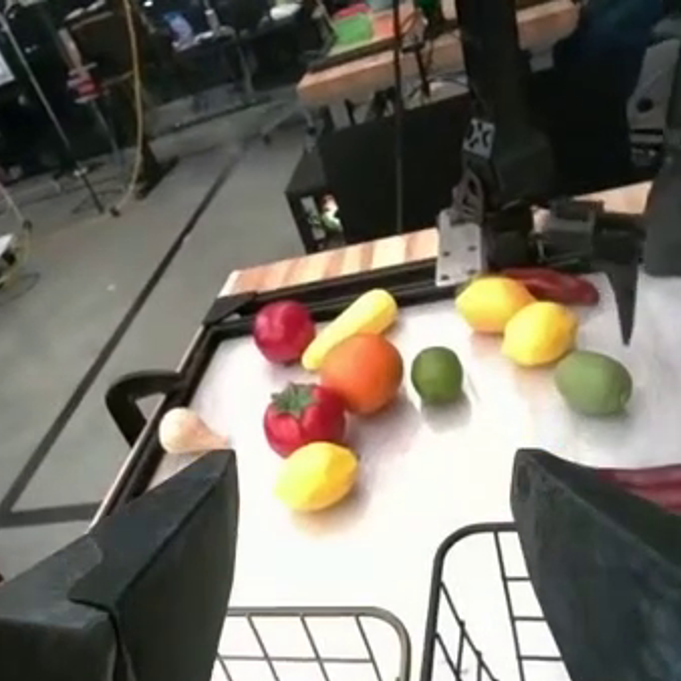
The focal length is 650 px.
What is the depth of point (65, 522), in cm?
205.3
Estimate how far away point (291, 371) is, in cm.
71.5
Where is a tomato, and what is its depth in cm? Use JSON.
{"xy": [305, 410], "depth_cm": 55.3}
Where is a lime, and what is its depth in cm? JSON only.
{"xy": [436, 369], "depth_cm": 57.7}
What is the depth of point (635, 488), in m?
0.421
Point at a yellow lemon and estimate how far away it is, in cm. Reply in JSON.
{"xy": [538, 341], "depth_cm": 57.0}
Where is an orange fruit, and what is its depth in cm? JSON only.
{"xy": [359, 371], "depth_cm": 58.1}
